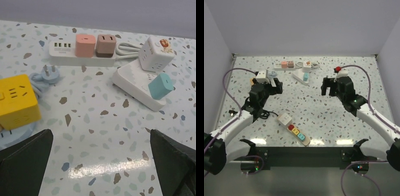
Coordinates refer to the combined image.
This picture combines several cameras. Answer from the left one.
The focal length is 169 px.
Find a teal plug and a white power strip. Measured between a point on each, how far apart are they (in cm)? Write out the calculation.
Teal plug: at (160, 85), depth ~ 35.2 cm
White power strip: at (131, 80), depth ~ 37.1 cm
Offset in the image plane ~ 6.1 cm
Depth offset = 37.1 - 35.2 = 1.9 cm
Total distance = sqrt(offset in the image plane**2 + depth offset**2) = sqrt(6.1**2 + 1.9**2) = 6.4 cm
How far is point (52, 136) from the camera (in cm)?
15.0
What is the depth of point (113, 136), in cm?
34.7
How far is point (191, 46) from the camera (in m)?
0.573
